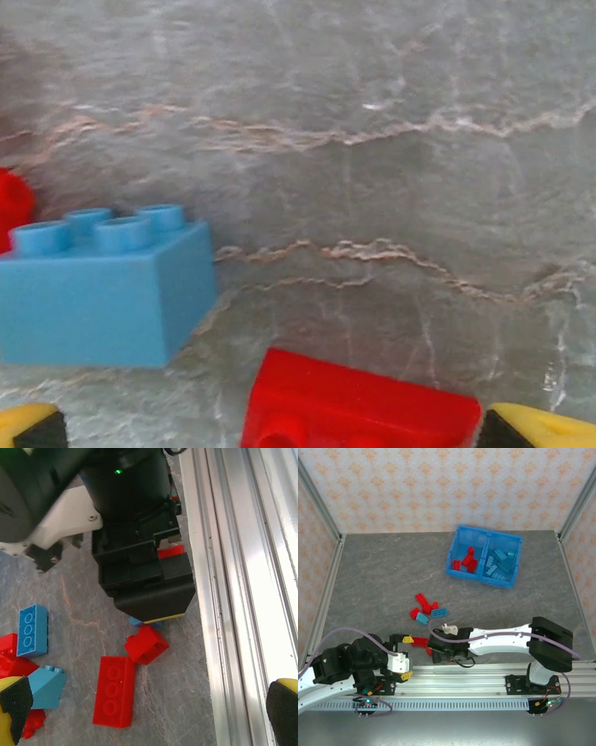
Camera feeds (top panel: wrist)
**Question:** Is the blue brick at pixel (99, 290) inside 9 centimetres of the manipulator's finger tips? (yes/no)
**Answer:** yes

